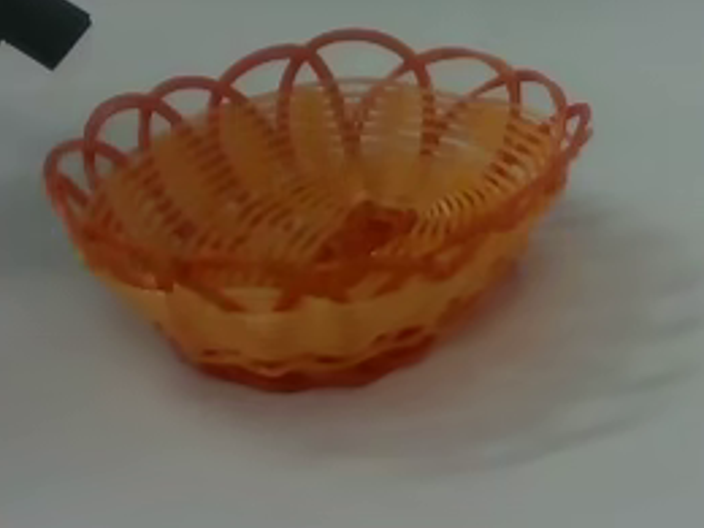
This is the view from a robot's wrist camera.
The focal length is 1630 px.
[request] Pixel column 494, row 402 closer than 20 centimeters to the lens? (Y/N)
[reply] N.
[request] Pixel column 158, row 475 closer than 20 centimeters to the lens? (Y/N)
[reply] N.
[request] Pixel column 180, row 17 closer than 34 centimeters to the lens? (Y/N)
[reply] N.
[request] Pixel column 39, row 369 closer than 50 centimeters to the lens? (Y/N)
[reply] Y.
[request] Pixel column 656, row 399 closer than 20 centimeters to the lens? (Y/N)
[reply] N.
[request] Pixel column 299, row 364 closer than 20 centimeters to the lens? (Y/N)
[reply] N.
